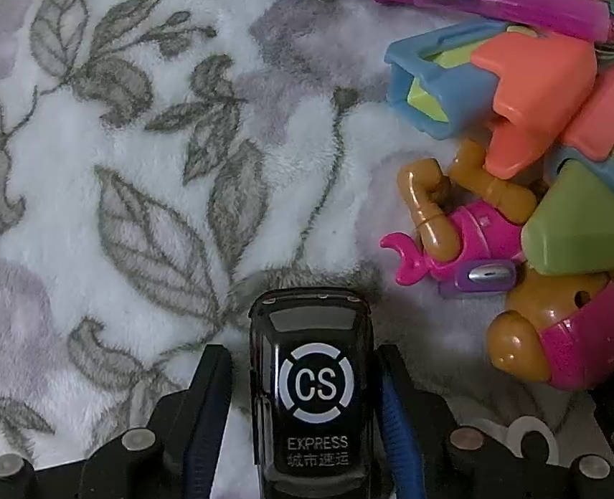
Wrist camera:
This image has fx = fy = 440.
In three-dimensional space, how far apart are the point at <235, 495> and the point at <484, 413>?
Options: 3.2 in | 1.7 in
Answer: 3.2 in
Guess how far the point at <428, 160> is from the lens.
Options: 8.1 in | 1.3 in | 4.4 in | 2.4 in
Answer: 4.4 in
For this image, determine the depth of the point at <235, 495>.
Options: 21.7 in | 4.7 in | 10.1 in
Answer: 4.7 in
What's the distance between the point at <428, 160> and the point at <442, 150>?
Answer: 0.9 in
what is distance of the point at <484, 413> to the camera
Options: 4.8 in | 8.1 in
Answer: 4.8 in
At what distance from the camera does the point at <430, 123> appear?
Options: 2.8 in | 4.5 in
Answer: 4.5 in
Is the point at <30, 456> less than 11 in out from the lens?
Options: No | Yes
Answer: Yes
